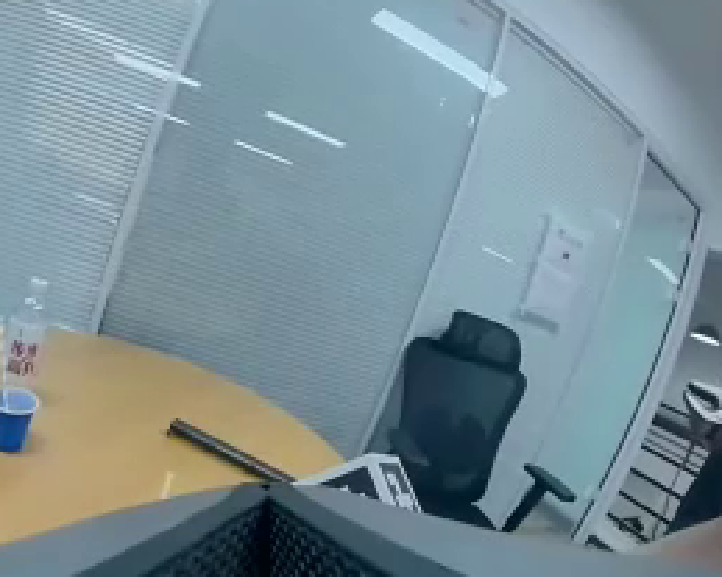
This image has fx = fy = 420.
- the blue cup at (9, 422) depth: 43.2 centimeters
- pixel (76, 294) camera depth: 110.0 centimeters
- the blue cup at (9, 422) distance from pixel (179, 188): 90.9 centimeters
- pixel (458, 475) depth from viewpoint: 162.6 centimeters
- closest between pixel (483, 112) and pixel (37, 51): pixel (37, 51)
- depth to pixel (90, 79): 100.4 centimeters
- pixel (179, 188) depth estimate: 118.3 centimeters
